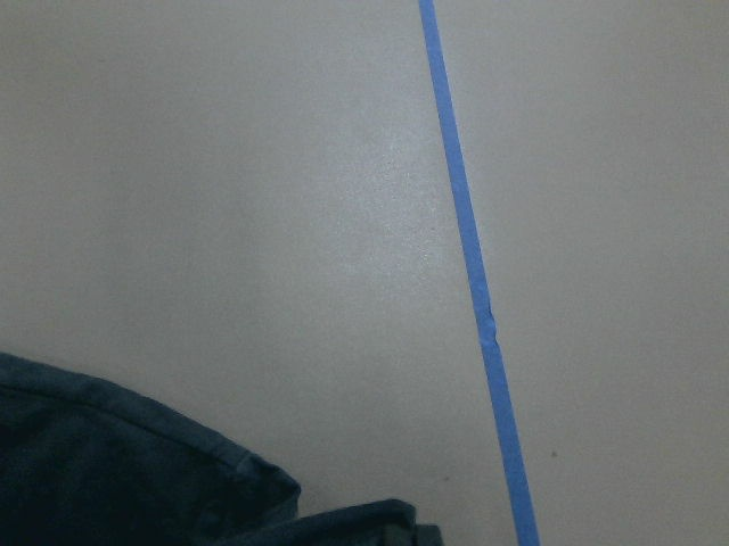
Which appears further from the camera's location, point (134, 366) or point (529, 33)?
point (529, 33)

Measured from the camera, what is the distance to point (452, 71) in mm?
347

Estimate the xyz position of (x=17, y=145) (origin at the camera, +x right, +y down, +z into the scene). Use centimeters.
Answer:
(-20.6, -7.5, 31.1)

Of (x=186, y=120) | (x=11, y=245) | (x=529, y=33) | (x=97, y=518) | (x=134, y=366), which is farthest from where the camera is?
(x=529, y=33)

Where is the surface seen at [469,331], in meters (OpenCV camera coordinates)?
(0.056, 0.032, 0.282)

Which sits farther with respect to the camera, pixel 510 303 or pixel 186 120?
pixel 186 120

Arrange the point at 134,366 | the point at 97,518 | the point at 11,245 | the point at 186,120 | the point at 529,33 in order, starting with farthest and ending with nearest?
the point at 529,33
the point at 186,120
the point at 11,245
the point at 134,366
the point at 97,518

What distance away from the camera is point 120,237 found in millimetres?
292

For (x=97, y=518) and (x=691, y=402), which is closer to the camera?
(x=97, y=518)

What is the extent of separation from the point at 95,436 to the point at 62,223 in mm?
121

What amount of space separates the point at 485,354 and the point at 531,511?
7.7cm

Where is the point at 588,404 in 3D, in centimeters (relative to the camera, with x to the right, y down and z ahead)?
(11.4, 6.8, 27.0)

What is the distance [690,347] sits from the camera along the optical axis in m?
0.284

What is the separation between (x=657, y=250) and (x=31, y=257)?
13.84 inches

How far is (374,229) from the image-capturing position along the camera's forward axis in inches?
11.89

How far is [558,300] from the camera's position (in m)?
0.291

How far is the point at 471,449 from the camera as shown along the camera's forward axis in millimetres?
259

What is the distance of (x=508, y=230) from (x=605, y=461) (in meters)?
0.131

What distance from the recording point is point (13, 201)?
0.975ft

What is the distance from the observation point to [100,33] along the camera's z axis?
13.58 inches

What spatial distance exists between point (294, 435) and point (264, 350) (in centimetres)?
4.5

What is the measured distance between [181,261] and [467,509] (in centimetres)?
19.4

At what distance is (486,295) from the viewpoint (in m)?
0.290
